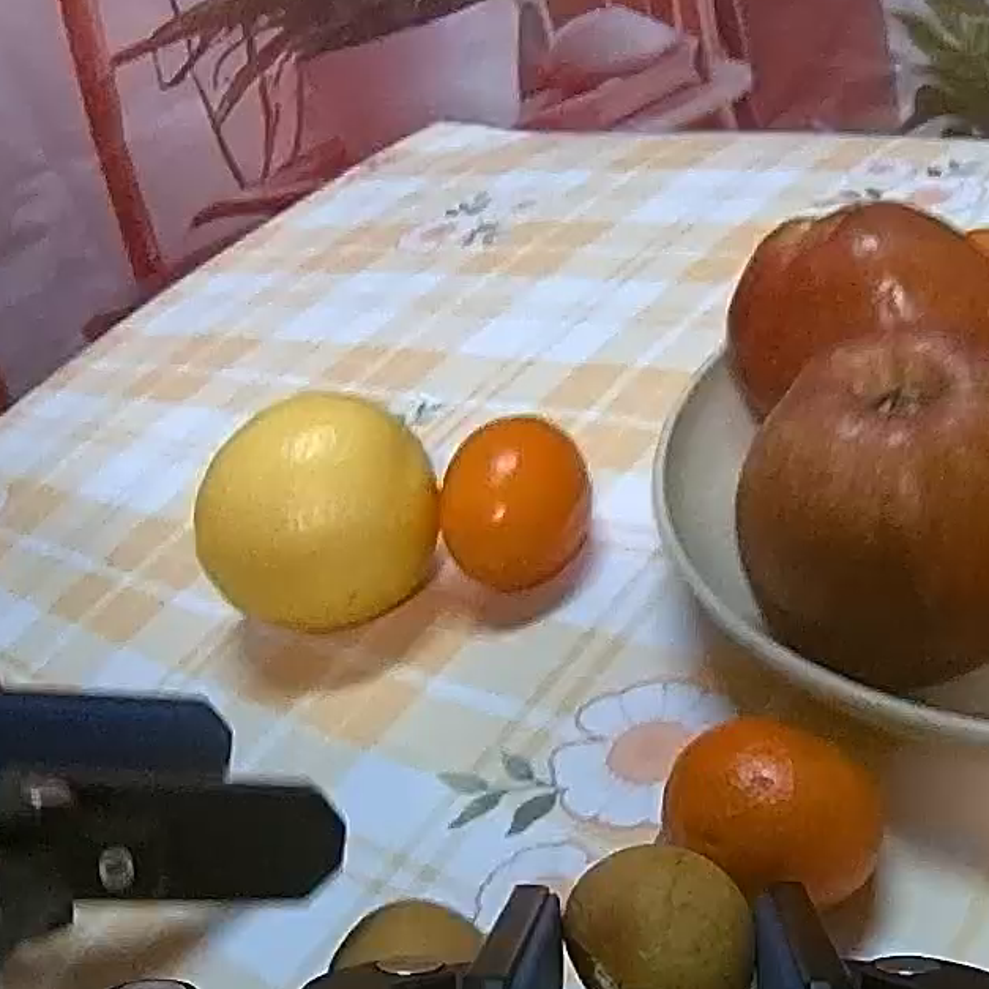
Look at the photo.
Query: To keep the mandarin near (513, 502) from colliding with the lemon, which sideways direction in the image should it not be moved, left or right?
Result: Left
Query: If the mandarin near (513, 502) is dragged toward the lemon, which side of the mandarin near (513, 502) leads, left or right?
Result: Left
